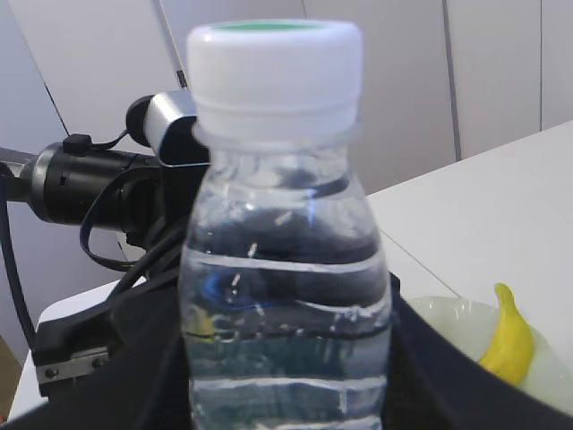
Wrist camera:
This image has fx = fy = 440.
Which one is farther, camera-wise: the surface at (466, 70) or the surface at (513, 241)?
surface at (466, 70)
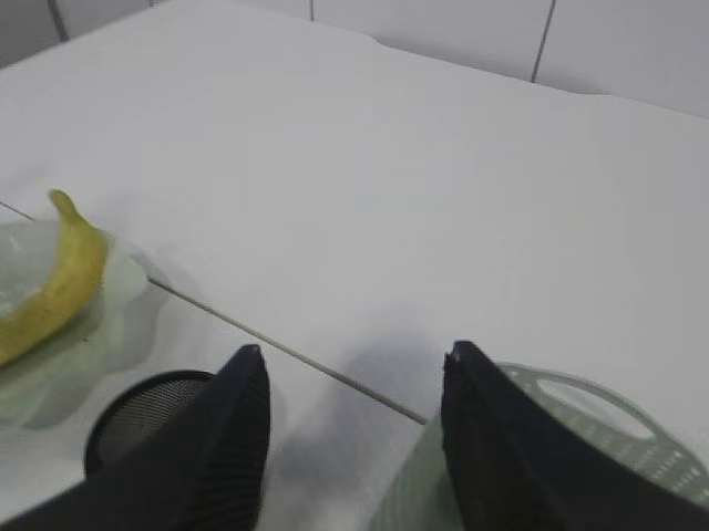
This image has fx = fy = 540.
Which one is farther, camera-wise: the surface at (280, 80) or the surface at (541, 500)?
surface at (280, 80)
